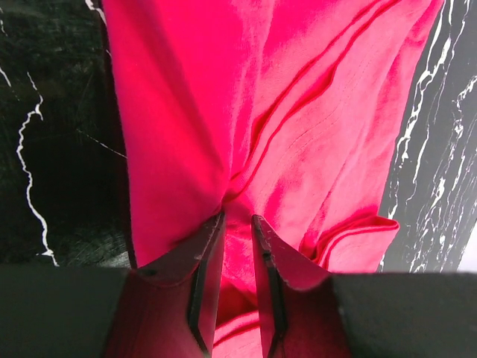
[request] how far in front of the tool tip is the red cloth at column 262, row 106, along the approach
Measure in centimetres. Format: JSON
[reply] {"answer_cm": 4.0}
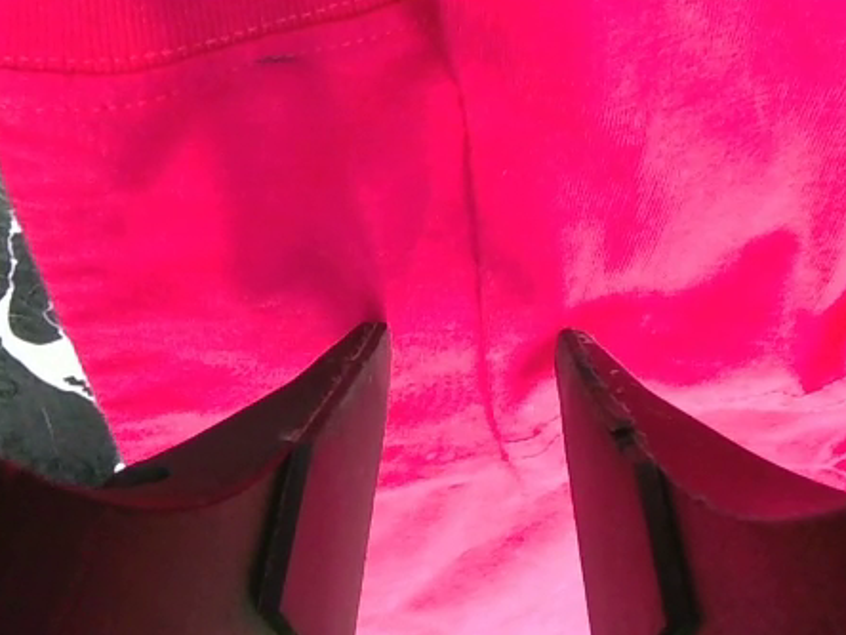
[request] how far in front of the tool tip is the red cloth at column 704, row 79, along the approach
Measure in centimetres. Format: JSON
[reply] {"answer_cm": 2.3}
